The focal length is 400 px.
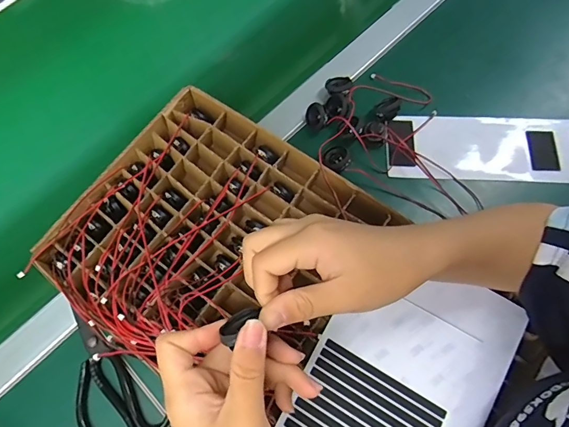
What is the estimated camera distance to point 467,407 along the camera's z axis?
346 millimetres

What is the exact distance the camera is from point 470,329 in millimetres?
366

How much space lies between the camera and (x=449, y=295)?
1.217 feet

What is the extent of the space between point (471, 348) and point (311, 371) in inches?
5.64

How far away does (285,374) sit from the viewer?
0.242m

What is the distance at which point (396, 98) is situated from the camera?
1.542ft

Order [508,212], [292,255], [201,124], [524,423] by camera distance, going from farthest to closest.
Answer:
[201,124] > [508,212] > [524,423] > [292,255]

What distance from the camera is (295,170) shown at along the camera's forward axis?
0.454 metres

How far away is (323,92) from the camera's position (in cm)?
49.1

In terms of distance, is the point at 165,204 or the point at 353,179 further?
the point at 353,179

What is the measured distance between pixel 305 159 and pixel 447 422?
270 mm

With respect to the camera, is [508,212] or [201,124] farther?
[201,124]

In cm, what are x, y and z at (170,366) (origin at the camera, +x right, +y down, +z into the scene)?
(-6.4, 8.5, 22.3)

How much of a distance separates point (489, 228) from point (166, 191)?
0.303 metres

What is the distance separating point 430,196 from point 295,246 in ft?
0.904

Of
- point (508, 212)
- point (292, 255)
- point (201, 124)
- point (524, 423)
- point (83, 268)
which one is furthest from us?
point (201, 124)

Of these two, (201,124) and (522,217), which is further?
(201,124)

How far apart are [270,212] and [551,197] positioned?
331 mm

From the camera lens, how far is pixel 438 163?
1.531ft

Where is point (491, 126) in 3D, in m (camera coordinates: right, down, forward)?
(0.250, -0.106, 0.497)

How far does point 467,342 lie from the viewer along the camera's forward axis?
362 mm

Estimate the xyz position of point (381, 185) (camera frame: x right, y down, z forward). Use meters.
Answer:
(0.108, -0.032, 0.458)

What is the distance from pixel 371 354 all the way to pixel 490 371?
0.103 m
